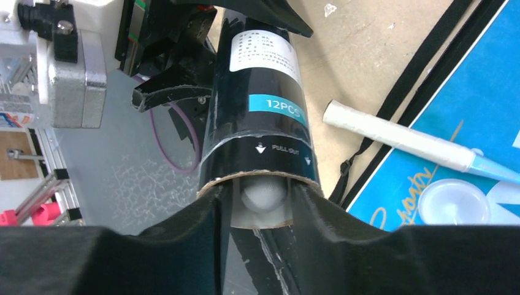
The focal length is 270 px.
(1) How far does the rounded white cork at (x=262, y=195) sit from the gripper fingertips?
Solution: 0.6 inches
